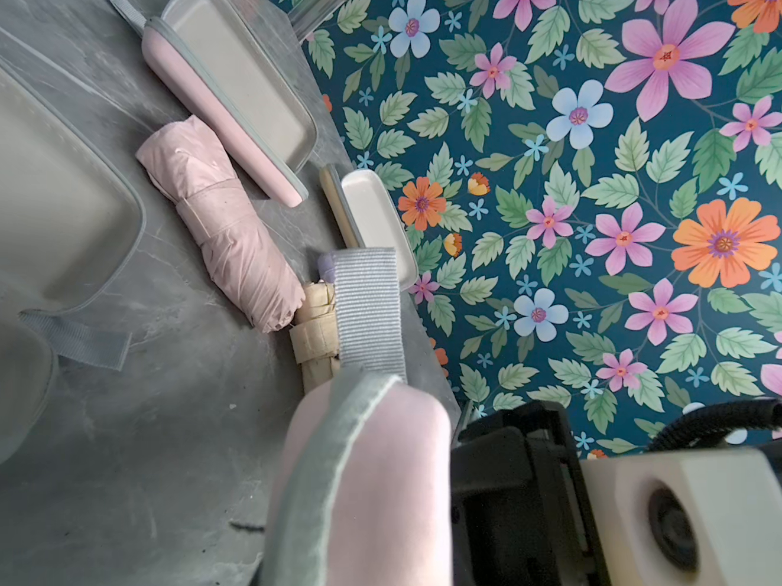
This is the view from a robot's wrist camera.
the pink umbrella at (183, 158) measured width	50 mm
